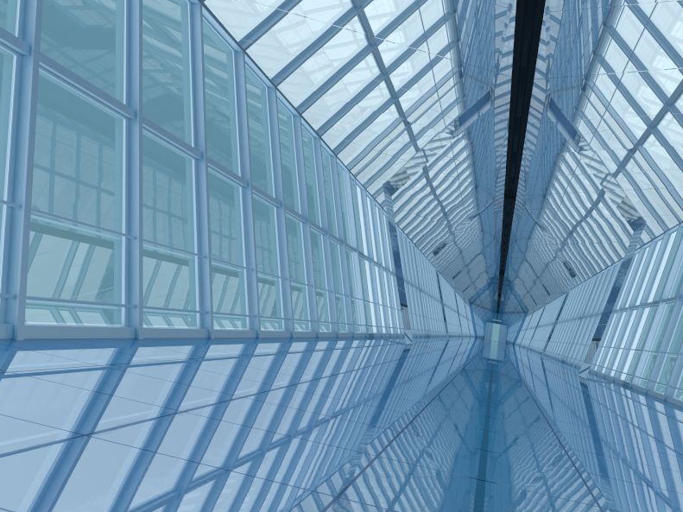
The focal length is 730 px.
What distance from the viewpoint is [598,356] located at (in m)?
20.7

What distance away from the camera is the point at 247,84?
35.3 meters

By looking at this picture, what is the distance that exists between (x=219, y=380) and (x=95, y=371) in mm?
1002

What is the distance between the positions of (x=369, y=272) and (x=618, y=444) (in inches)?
622

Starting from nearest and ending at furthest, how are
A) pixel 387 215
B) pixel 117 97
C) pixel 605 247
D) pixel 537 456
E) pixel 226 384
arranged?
pixel 537 456, pixel 226 384, pixel 387 215, pixel 605 247, pixel 117 97

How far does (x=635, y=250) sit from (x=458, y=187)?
6.23 metres

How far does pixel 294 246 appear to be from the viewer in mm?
29785

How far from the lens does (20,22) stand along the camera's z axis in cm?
605

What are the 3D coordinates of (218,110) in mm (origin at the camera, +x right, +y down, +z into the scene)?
(-5898, -6777, 34408)

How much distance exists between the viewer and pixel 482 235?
2522 centimetres

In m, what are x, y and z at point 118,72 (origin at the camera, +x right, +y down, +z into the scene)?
(-12.13, -9.73, 38.75)

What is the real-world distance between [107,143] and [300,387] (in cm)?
3356

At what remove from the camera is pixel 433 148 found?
46.9 ft

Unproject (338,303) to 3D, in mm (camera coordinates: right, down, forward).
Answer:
(-137, 1844, 32228)

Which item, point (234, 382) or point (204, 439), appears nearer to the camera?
point (204, 439)

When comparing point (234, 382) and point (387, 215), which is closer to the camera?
point (234, 382)

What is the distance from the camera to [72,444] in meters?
2.95

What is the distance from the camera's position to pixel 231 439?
3587 millimetres

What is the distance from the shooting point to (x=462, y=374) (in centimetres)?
1204

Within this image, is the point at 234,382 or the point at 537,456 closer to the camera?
the point at 537,456

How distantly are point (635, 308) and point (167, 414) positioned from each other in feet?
61.7

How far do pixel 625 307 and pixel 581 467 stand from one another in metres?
17.1

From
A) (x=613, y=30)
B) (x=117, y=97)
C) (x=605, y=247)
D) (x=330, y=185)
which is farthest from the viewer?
(x=117, y=97)
